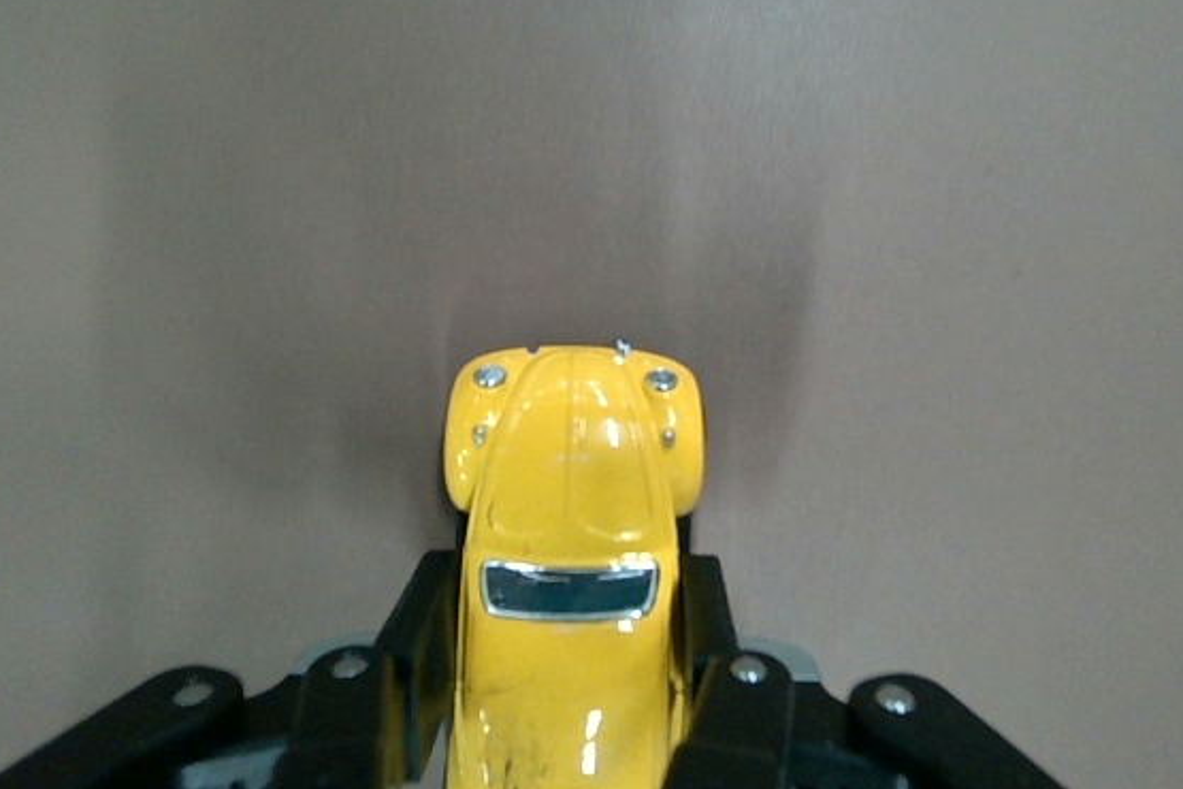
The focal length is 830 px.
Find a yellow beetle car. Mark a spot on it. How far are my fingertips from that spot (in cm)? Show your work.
Where the fingertips would meet: at (575, 600), depth ≈ 16.4 cm
Yellow beetle car: at (563, 585), depth ≈ 12.8 cm
Forward = object depth − fingertip depth = 12.8 − 16.4 = -3.6 cm
Right of the fingertips ≈ 0.1 cm
Down from the fingertips ≈ -1.5 cm
Distance = √(forward² + right² + down²) = √((-3.6)² + 0.1² + (-1.5)²) = 3.9 cm
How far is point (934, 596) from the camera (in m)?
0.176
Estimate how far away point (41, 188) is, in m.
0.160
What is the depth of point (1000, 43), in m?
0.169
